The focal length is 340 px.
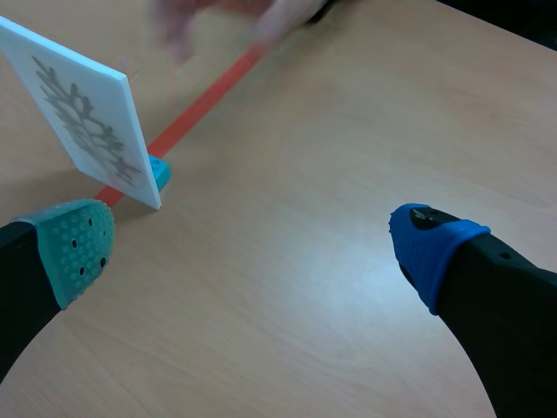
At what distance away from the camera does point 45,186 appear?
0.31 m

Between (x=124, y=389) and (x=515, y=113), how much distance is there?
52.1 cm

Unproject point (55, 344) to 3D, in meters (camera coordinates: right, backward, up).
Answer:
(-0.172, -0.253, -0.103)

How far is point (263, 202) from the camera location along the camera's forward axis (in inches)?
13.04

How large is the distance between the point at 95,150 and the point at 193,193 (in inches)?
3.64

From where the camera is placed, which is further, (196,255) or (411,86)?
(411,86)

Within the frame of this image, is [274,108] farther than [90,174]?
Yes

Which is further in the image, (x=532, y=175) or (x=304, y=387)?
(x=532, y=175)

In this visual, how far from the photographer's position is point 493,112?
0.43 metres

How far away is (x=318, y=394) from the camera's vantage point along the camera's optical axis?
26.0 cm

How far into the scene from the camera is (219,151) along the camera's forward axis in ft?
1.16

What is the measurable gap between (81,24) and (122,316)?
0.37 metres

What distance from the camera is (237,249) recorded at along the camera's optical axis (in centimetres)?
30.6

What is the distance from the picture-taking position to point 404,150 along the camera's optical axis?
0.38 meters

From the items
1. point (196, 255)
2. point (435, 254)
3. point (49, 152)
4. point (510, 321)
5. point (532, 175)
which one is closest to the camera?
point (510, 321)

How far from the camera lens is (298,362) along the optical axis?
0.881 ft

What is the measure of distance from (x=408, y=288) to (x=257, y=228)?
14.8 centimetres

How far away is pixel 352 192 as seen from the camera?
0.35 metres

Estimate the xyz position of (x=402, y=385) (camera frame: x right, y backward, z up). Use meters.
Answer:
(0.095, -0.269, -0.142)

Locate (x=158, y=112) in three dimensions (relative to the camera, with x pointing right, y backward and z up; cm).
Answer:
(-13.5, -36.6, 10.2)

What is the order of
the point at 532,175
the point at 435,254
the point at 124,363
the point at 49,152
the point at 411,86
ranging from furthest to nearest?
the point at 411,86 > the point at 532,175 > the point at 49,152 > the point at 124,363 > the point at 435,254

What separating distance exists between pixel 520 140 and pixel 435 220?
412 mm
